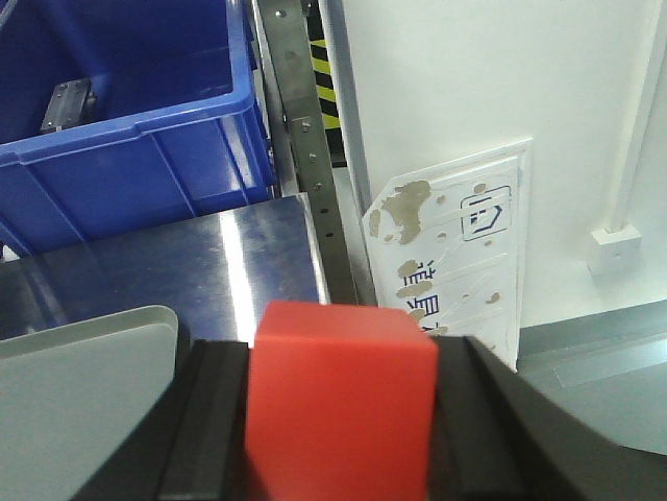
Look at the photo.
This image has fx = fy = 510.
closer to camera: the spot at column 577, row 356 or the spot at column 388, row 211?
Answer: The spot at column 388, row 211.
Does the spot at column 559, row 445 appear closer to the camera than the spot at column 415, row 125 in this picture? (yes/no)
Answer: Yes.
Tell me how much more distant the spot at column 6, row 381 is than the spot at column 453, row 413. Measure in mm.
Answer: 376 millimeters.
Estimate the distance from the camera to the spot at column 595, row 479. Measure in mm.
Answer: 65 millimeters.
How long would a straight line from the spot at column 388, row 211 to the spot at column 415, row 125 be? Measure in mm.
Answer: 159 millimeters.
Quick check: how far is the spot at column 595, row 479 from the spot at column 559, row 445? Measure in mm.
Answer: 8 millimeters.
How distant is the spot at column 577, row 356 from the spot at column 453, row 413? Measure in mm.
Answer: 1396 millimeters.
